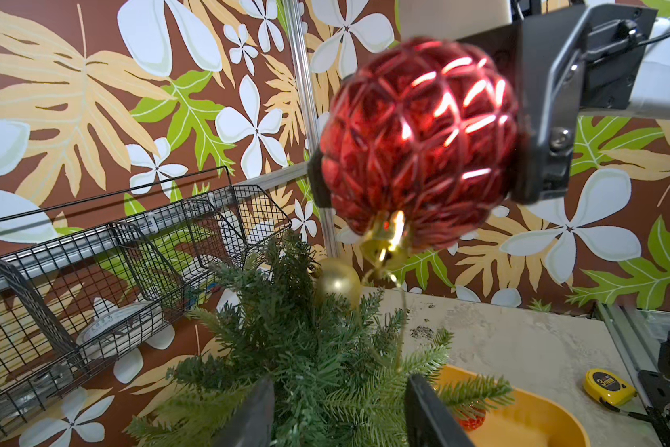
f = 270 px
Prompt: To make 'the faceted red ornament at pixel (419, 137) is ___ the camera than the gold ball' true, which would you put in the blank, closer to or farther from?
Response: closer to

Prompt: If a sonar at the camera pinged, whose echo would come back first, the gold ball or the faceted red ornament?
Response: the faceted red ornament

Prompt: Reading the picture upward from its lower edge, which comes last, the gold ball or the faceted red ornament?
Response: the faceted red ornament

